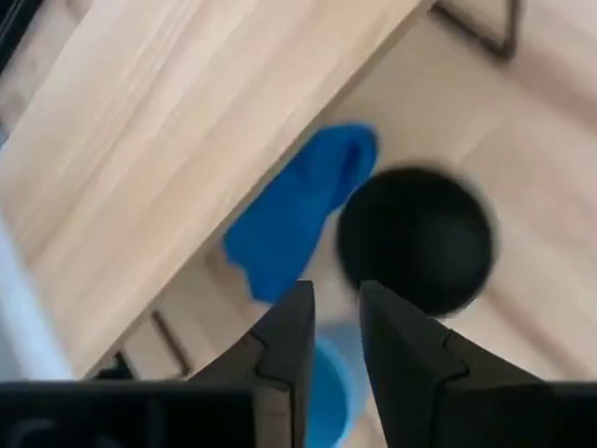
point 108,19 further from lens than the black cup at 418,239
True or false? true
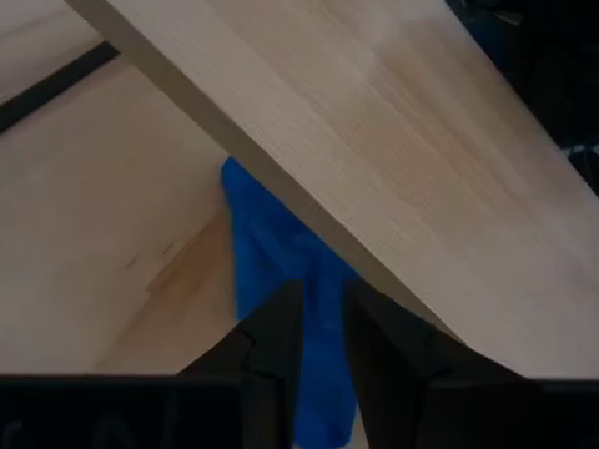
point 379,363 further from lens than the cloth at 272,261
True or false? false
